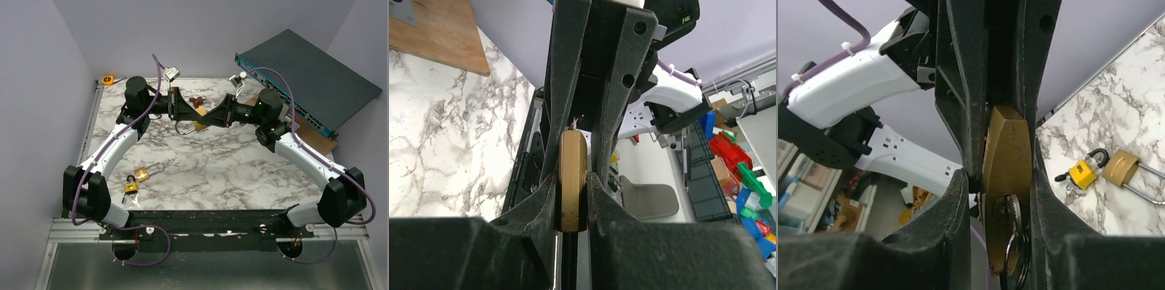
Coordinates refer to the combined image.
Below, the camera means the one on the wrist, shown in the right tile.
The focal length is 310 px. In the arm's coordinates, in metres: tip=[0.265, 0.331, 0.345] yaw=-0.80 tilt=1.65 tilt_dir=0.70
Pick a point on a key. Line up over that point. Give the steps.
Key: at (1012, 210)
Where the gripper would land: (1005, 175)
Offset right in the image: about 0.010 m
Offset up in the image: about -0.027 m
Image right, in the arm's axes = (cos(yaw), sin(yaw)) = (cos(-0.80), sin(-0.80)) = (0.697, -0.717)
Image up, in the arm's axes = (-sin(yaw), cos(yaw)) = (0.717, 0.697)
Move = offset right * image right + offset up * image up = 0.010 * (0.697, -0.717) + (-0.027) * (0.717, 0.697) = (-0.012, -0.026) m
Goal = tip + move = (0.265, 0.331) + (-0.012, -0.026) = (0.253, 0.305) m
Distance to move = sqrt((-0.012)^2 + (-0.026)^2) = 0.029 m
Lined up to begin with (within 0.02 m)? 0.029 >= 0.02, so no
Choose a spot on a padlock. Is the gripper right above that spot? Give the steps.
Padlock: at (1007, 152)
Where the gripper would land: (1005, 175)
Offset right in the image: about 0.022 m
Offset up in the image: about -0.013 m (measured parallel to the ground, though from here the point appears above the landing spot)
Image right, in the arm's axes = (cos(yaw), sin(yaw)) = (cos(-0.80), sin(-0.80)) = (0.697, -0.717)
Image up, in the arm's axes = (-sin(yaw), cos(yaw)) = (0.717, 0.697)
Move = offset right * image right + offset up * image up = 0.022 * (0.697, -0.717) + (-0.013) * (0.717, 0.697) = (0.006, -0.025) m
Goal = tip + move = (0.265, 0.331) + (0.006, -0.025) = (0.271, 0.306) m
Distance to move = sqrt(0.006^2 + (-0.025)^2) = 0.026 m
Lined up (within 0.02 m)? 0.026 >= 0.02, so no
